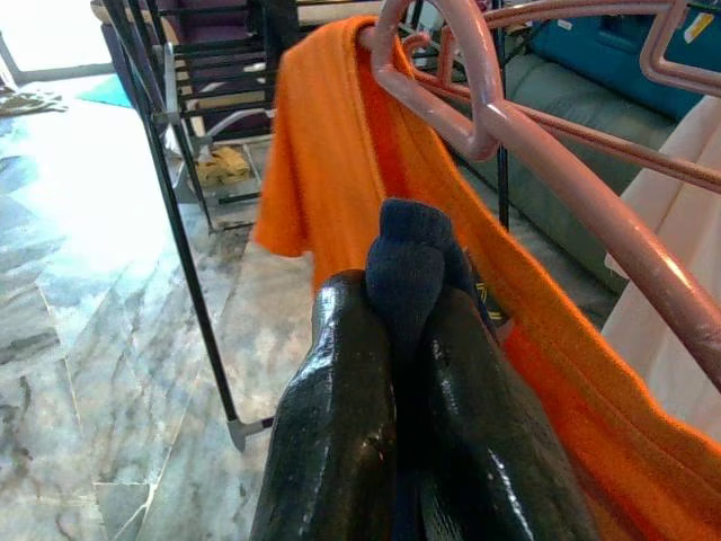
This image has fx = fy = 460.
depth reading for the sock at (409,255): 0.073 m
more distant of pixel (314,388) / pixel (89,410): pixel (89,410)
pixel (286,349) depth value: 0.981 m
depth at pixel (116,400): 0.892 m
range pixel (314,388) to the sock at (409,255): 0.026 m
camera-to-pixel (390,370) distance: 0.067 m
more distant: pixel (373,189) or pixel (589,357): pixel (373,189)
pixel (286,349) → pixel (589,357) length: 0.916 m
